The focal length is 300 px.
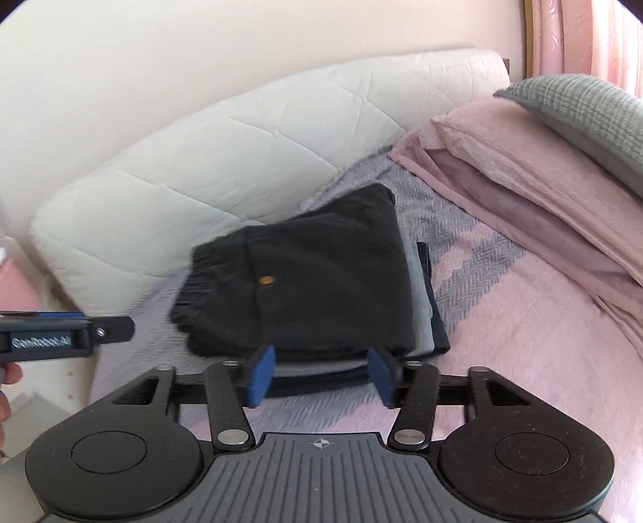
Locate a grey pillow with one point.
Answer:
[583,117]

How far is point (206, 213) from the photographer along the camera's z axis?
0.469m

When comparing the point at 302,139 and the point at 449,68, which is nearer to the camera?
the point at 302,139

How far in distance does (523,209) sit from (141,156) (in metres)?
0.651

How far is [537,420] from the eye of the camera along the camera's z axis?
0.053 m

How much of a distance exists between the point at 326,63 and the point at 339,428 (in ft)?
2.561

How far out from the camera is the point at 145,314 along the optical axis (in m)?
0.459

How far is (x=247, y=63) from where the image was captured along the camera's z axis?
53.2cm

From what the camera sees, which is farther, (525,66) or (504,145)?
(525,66)

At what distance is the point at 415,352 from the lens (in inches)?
11.63

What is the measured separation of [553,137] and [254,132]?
537 millimetres

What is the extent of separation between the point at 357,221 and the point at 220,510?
36.0cm

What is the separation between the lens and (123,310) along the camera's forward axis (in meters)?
0.503

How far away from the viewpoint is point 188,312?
1.091 ft

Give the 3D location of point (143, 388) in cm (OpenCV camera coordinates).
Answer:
(-5.1, 3.2, 7.4)

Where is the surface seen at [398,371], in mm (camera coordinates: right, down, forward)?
(26, 30, 92)

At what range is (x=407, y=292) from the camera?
0.969 feet

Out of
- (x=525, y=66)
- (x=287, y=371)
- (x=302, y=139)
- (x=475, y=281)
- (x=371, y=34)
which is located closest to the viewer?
(x=287, y=371)

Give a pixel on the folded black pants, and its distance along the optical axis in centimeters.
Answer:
(306, 282), 32.3 centimeters
